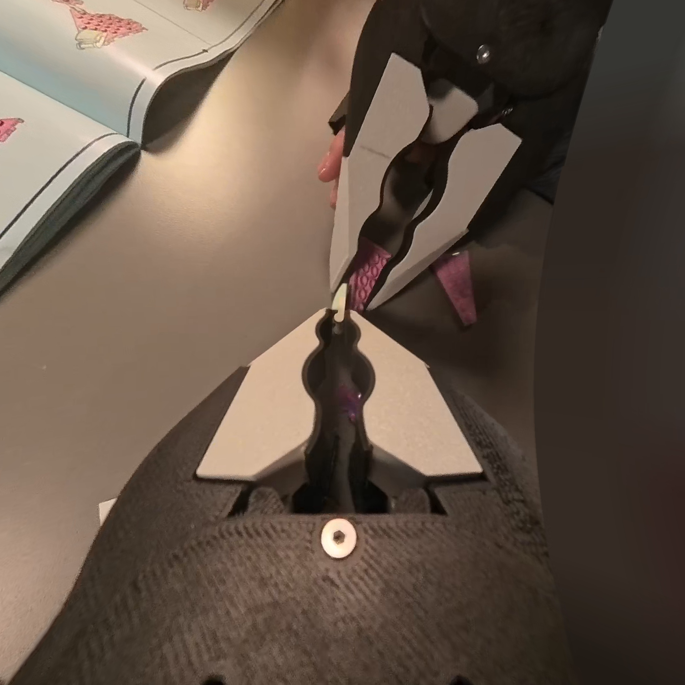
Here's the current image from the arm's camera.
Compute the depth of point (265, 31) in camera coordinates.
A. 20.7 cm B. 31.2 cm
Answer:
A
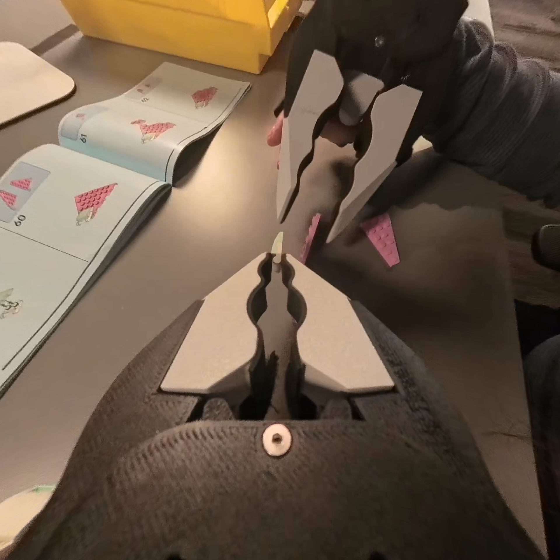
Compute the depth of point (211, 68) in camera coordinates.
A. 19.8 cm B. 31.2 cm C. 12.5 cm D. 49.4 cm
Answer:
B
